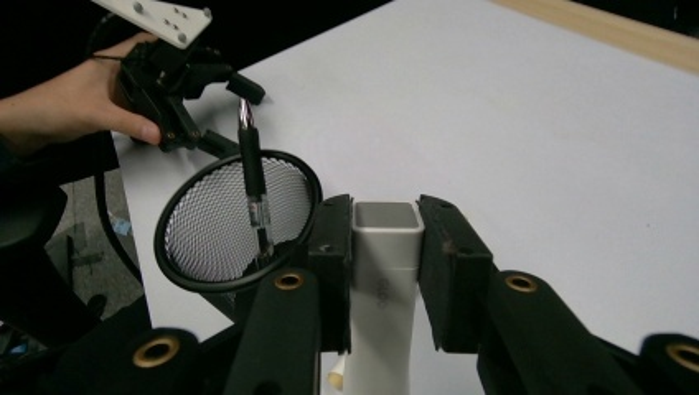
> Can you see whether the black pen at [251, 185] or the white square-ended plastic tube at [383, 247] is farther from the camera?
The black pen is farther.
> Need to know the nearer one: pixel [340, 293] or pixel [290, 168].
That's pixel [340, 293].
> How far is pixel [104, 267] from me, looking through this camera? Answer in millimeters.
Looks like 1174 millimetres.
